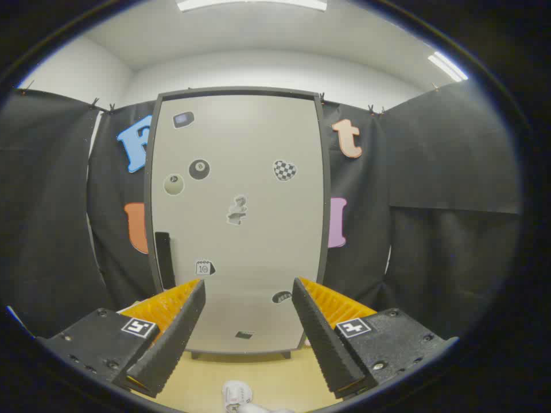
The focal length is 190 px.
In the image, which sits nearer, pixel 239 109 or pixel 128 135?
pixel 239 109

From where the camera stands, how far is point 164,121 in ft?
1.089

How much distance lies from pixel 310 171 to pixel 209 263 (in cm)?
30.7

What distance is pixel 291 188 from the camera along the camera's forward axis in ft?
1.255

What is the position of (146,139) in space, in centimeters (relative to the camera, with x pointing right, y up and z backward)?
(-70.9, 45.6, -81.5)

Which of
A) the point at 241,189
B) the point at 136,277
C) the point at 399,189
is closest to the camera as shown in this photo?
the point at 241,189

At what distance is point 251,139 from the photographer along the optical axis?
368mm

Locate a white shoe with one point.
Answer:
(240, 396)

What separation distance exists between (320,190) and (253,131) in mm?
201

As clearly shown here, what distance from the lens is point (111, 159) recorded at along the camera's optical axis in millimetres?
736

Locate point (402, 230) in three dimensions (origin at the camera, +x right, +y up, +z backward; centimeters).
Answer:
(79.8, -15.3, -96.2)

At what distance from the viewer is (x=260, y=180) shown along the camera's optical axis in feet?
1.217

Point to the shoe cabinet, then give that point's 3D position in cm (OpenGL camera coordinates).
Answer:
(240, 171), at (-6.9, 8.0, -36.3)

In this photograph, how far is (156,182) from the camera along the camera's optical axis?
1.083ft

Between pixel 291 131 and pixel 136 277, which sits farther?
pixel 136 277

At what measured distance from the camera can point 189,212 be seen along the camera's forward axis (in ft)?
1.131

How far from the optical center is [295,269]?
0.393m

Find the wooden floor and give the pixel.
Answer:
(267, 373)

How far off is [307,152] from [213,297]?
425mm

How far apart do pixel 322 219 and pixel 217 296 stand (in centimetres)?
30.6

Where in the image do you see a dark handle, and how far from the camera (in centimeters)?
[164, 258], 32.7 centimeters
